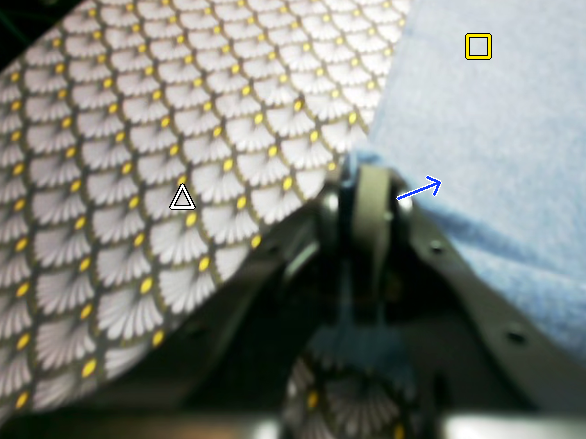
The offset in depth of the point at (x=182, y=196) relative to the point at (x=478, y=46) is -1.5 inches.
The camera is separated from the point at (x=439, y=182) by 8.3 inches.
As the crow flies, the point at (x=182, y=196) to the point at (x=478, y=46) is 9.4 inches.
